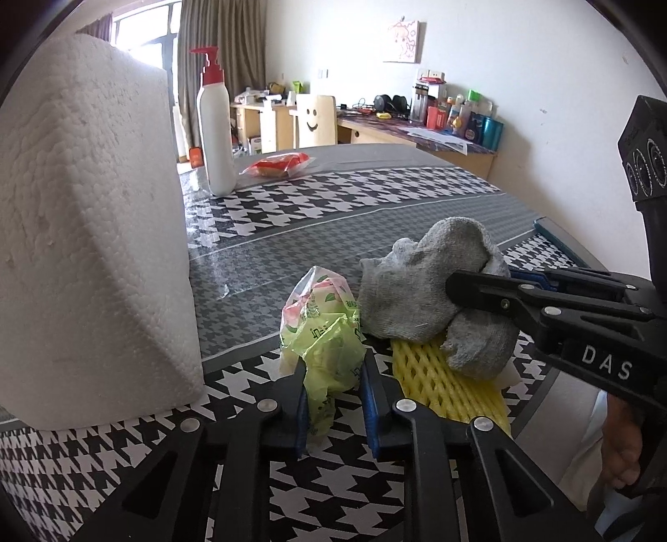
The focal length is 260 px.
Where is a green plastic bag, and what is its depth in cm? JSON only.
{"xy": [323, 334], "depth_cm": 10.6}
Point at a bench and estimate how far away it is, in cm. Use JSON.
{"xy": [417, 200], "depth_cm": 30.2}
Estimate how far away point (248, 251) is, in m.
0.207
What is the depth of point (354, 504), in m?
0.086
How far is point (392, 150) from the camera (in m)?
0.493
